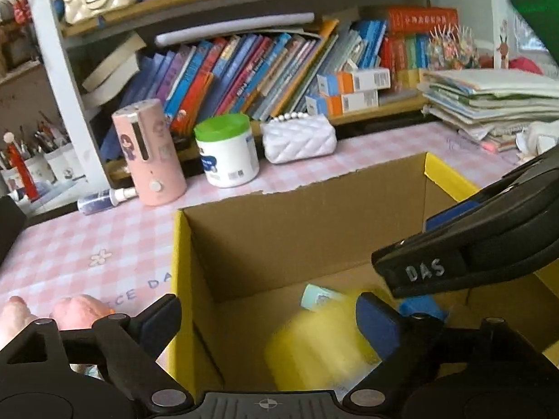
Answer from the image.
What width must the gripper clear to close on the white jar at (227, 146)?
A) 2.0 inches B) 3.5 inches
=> B)
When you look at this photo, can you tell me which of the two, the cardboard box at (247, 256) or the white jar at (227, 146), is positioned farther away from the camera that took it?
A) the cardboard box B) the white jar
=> B)
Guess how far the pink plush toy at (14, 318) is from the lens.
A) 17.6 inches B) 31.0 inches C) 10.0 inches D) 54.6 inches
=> C)
